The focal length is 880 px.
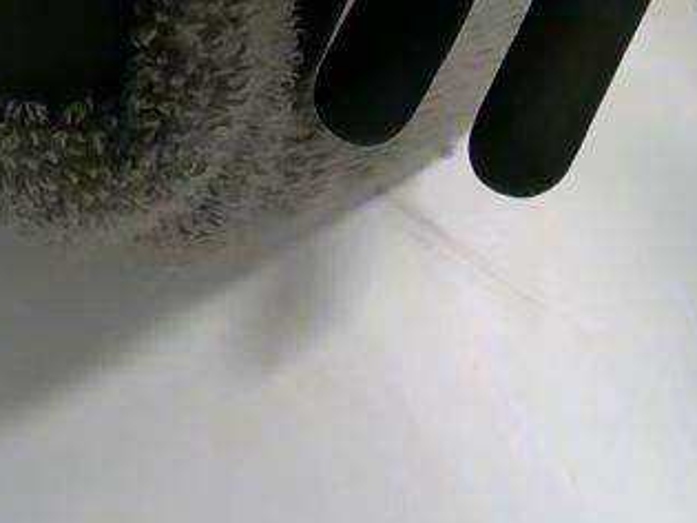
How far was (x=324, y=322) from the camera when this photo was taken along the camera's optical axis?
184 mm

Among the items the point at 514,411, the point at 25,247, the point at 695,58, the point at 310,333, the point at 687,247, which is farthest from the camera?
the point at 695,58

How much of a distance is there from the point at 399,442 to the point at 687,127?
0.310m

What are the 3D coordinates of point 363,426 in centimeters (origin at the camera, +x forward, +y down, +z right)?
(17.8, 3.2, 0.3)

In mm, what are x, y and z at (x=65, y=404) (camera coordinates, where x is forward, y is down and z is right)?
(133, 22, -44)

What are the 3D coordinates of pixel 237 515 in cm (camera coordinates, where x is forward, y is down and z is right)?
(14.8, 4.2, -1.9)

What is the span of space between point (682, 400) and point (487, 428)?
10.7cm

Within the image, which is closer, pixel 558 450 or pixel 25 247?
pixel 25 247

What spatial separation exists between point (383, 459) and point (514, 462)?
0.044 metres

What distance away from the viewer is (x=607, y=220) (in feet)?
1.016

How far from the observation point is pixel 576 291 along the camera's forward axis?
0.270 meters

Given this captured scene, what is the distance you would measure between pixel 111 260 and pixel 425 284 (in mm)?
88

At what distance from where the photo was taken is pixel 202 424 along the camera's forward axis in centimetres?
15.0

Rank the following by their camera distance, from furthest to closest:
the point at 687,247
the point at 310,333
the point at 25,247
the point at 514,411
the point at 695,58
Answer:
1. the point at 695,58
2. the point at 687,247
3. the point at 514,411
4. the point at 310,333
5. the point at 25,247

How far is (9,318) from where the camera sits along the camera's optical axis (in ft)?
0.434

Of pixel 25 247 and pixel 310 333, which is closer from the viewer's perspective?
pixel 25 247

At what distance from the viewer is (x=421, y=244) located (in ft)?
0.727

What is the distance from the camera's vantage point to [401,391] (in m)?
0.192

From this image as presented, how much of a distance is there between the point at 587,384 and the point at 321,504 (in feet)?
0.364

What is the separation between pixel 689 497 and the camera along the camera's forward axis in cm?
26.1

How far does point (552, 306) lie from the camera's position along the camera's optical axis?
0.254 m

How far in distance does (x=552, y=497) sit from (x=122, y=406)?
0.115 m

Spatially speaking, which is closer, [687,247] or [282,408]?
[282,408]
